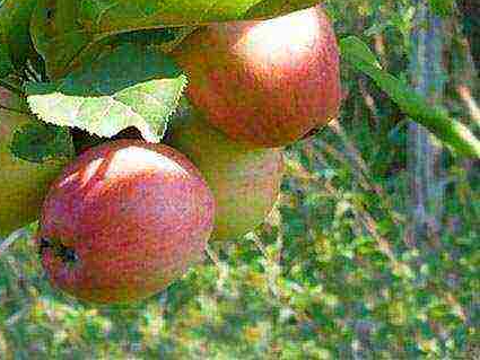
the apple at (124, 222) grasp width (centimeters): 7.2
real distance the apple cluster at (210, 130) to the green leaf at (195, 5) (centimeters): 10.2
